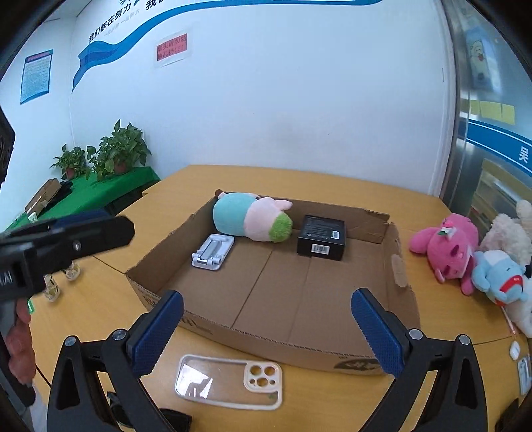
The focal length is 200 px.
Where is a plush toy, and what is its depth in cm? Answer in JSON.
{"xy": [244, 215], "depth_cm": 43.1}
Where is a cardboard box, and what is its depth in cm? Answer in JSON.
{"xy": [276, 303], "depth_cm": 33.2}
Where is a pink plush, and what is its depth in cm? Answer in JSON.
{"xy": [431, 242], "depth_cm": 36.8}
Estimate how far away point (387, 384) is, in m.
0.193
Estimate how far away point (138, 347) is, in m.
0.058
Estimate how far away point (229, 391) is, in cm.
20.9
